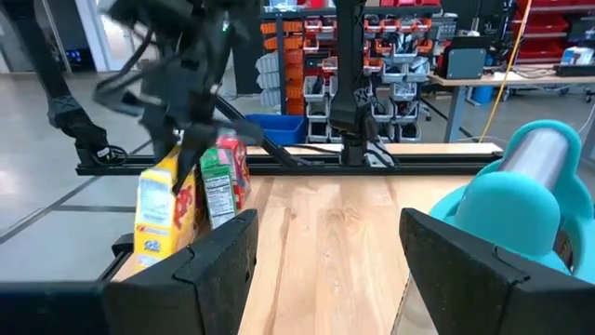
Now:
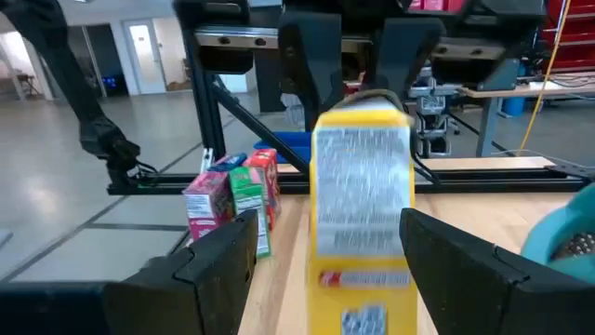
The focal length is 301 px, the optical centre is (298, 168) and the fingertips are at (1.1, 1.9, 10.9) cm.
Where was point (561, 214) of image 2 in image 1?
[460, 192]
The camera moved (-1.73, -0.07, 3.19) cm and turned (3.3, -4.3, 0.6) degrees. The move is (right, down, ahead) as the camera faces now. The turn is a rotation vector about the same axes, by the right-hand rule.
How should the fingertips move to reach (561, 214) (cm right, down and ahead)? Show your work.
Same point in image 1: (460, 192)
Lens distortion: small
Corrected for the turn = (460, 192) rotated by (-3.3, 4.3, -0.6) degrees = (492, 209)
Shift in x = 492 − 561 = -69 px
Pixels from centre = 492 − 298 = 194 px
Depth = (focal length × move right − pixels from centre × move ahead) ÷ shift = (301 × (-1.73) − 194 × 3.19) ÷ (-69) = (-520.73 − 618.86) ÷ (-69) = -1139.59 ÷ (-69) = 16.5 cm
Right of the camera ≈ 14.6 cm
Down from the camera ≈ 2.5 cm
From the fingertips = (right, down, depth) − fingertips = (14.6, 2.5, 16.5) − (1.1, 1.9, 10.9) = (13.5, 0.6, 5.6) cm
Between the fingers? no
